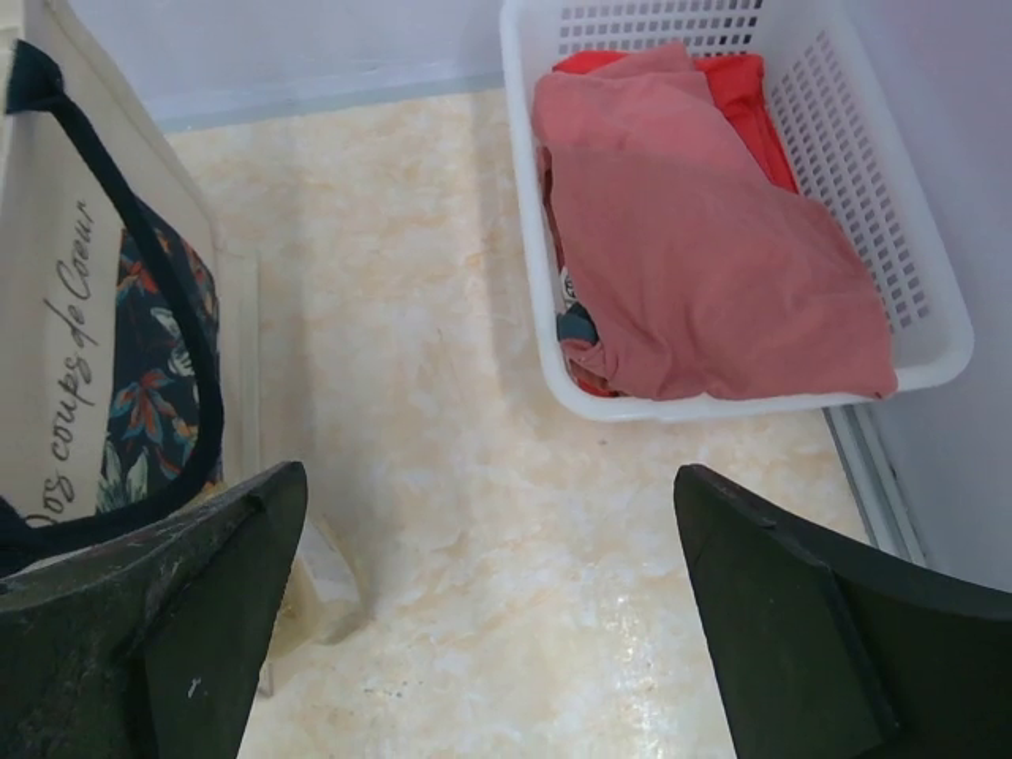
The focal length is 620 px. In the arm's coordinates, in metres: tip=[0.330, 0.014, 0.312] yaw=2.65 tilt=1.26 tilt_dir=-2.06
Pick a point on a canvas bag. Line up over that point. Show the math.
Canvas bag: at (106, 230)
Where the gripper would land: (499, 577)
Offset right in the picture ≈ -0.208 m
Offset up in the picture ≈ 0.161 m
Picture right, in the arm's axes = (cos(yaw), sin(yaw)) = (cos(2.65), sin(2.65)) = (-0.882, 0.472)
Picture up, in the arm's axes = (-sin(yaw), cos(yaw)) = (-0.472, -0.882)
Move = offset right × picture right + offset up × picture up = -0.208 × (-0.882, 0.472) + 0.161 × (-0.472, -0.882) = (0.107, -0.240) m
Target = tip + move = (0.330, 0.014) + (0.107, -0.240) = (0.437, -0.226) m
Length of the move = √(0.107² + (-0.240)²) = 0.263 m
Lined up before moving (within 0.02 m)? 0.263 ≥ 0.02, so no
